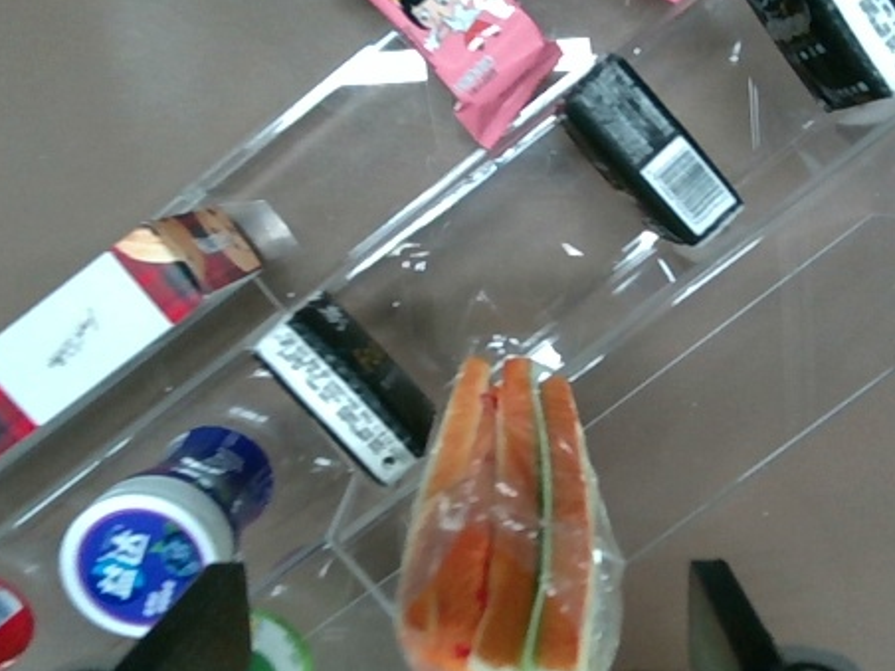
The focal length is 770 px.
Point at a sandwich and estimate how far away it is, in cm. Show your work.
Pixel: (509, 573)
Opposite edges: (405, 536), (623, 570)
Size in the image = √((623 − 405)² + (570 − 536)²) = 221 px
Real size ≈ 6.1 cm
Distance from the camera = focal length × real size ÷ size in the image = 770 × 6.1 ÷ 221 = 21.3 cm
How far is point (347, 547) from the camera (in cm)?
30.8
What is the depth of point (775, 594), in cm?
45.8
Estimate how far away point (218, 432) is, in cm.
33.5
